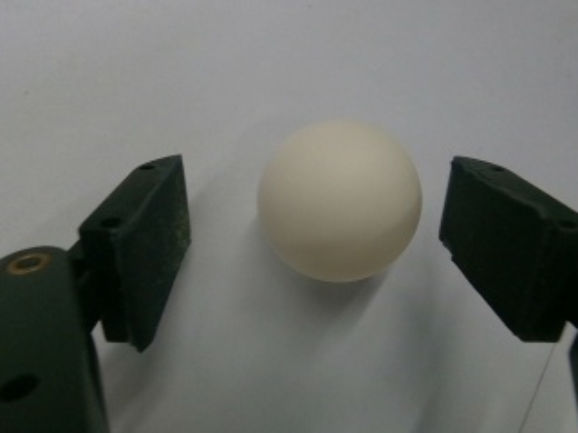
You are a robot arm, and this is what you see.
How far into the scene is the cream-white ball, counting from the camera?
The depth is 8.1 cm.
how wide would u say the cream-white ball is
Roughly 3.6 cm.
